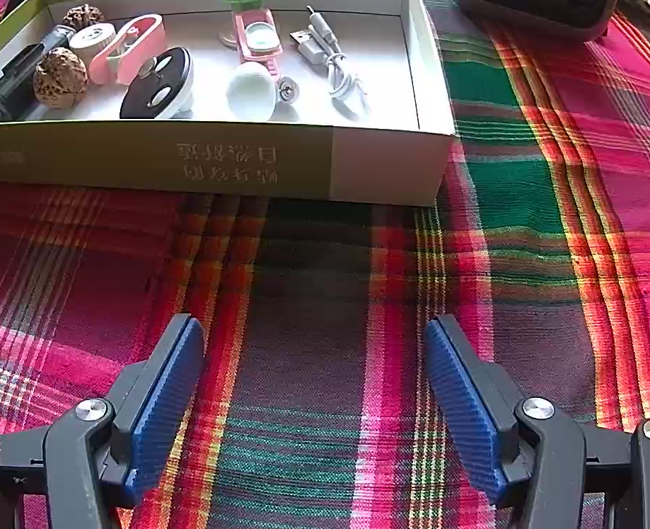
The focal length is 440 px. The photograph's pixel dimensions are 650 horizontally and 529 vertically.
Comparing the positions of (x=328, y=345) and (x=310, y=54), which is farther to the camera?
(x=310, y=54)

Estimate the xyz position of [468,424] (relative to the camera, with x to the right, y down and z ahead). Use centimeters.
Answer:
(3.0, 3.4, 8.5)

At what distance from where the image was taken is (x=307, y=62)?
7.73 inches

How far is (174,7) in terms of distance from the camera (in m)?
0.221

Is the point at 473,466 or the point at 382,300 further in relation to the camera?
the point at 382,300

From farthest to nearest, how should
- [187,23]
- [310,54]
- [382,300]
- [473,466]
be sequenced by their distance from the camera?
[187,23], [310,54], [382,300], [473,466]

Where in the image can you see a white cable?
[334,57]

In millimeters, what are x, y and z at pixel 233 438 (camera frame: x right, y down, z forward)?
(-24, 48, 111)

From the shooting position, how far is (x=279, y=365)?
0.402 ft

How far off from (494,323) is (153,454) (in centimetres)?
10.3

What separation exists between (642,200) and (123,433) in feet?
0.689

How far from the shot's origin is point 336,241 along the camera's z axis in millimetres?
144

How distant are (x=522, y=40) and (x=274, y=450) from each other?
25.7 centimetres

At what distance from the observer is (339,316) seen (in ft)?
0.429

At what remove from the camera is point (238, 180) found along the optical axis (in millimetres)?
144

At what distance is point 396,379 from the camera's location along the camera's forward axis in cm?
12.1

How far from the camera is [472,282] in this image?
13.7cm

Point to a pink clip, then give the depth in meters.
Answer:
(133, 47), 0.182 meters

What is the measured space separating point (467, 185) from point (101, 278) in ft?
0.449
